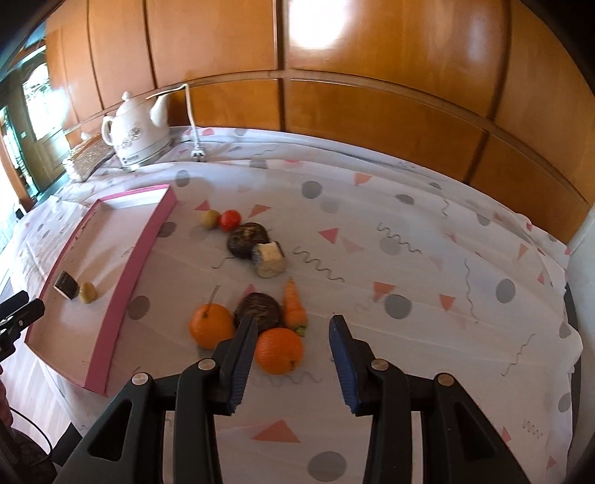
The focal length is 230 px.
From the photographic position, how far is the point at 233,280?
238mm

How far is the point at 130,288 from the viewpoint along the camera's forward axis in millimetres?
214

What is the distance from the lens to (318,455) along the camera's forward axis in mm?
130

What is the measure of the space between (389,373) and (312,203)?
27.2cm

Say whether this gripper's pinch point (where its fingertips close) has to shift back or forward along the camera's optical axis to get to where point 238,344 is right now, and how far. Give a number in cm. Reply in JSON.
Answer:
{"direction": "back", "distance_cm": 4.0}

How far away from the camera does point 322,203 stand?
0.312 metres

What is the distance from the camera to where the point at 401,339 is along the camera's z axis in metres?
0.195

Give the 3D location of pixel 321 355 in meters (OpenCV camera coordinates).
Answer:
(0.026, 0.085, 0.190)

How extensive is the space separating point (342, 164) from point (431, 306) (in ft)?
0.857

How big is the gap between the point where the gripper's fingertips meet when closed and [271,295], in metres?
0.100

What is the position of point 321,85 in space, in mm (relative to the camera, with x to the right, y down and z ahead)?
(53, -312, 320)

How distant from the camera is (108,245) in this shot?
264mm

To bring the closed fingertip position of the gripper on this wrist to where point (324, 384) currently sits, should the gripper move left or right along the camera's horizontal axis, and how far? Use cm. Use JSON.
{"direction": "right", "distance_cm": 2.6}

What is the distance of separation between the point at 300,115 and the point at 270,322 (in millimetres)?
388

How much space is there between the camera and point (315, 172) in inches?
12.70

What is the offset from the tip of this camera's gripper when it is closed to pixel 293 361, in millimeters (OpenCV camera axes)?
(-1, 41, 33)

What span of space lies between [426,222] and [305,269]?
0.599ft

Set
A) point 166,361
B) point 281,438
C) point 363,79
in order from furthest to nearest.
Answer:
point 363,79
point 166,361
point 281,438

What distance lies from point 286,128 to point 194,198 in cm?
24.4

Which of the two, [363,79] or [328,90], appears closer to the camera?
[363,79]

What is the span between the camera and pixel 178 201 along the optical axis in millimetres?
320

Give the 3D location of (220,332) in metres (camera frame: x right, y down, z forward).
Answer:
(-0.059, 0.060, 0.175)

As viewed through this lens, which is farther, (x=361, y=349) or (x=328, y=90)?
(x=328, y=90)

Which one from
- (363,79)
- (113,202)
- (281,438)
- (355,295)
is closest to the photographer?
(281,438)

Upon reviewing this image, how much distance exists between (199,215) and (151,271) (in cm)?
10.5

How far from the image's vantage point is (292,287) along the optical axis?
0.224 meters

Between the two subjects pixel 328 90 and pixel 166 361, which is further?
pixel 328 90
